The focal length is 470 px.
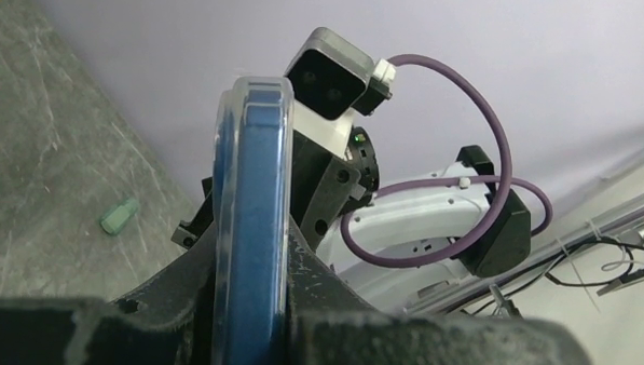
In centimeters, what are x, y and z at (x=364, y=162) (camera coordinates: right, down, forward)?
(3.1, -1.5, 36.0)

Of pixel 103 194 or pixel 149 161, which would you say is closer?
pixel 103 194

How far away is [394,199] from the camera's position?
442 millimetres

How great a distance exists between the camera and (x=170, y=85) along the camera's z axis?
0.775 meters

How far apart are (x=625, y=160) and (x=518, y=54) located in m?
0.290

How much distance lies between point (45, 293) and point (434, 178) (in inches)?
15.48

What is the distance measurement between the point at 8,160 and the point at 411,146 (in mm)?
608

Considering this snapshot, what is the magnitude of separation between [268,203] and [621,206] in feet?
3.066

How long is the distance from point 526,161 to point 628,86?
0.198m

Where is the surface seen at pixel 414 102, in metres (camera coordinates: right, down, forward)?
(0.153, -0.135, 0.793)

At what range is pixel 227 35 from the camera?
0.746 meters

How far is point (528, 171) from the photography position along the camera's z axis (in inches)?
34.36

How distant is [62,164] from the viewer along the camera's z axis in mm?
546

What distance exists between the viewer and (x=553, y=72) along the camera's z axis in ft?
2.629

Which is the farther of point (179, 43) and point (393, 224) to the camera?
point (179, 43)

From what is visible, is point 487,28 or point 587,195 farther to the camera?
point 587,195

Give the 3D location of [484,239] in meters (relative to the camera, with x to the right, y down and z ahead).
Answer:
(0.157, 0.055, 0.472)

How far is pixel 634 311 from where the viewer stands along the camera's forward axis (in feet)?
3.506

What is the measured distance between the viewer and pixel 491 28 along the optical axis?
0.764 m

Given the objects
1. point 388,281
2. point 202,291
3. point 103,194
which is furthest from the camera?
point 103,194

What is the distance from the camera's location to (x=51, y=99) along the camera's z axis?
59.2 centimetres

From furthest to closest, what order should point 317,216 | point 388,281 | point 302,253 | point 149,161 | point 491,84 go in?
point 491,84, point 149,161, point 388,281, point 317,216, point 302,253
